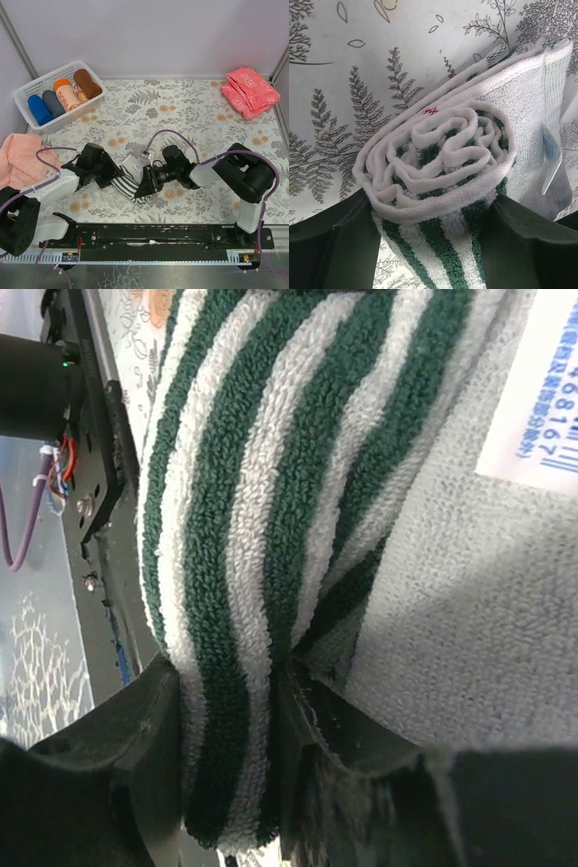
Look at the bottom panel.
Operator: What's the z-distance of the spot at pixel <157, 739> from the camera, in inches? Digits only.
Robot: 3.2
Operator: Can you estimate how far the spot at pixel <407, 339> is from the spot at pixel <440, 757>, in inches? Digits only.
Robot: 3.8
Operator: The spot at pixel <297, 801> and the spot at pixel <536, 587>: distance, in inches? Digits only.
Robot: 2.7
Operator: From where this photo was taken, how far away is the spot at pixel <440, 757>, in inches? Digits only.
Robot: 1.4
